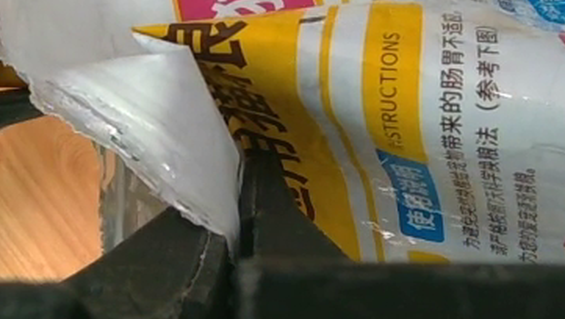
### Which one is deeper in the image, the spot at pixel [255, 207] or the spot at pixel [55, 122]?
the spot at pixel [55, 122]

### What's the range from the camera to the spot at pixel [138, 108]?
10.3 cm

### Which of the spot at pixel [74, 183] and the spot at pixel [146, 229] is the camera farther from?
the spot at pixel [74, 183]

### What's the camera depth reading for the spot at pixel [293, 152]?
13.1 cm

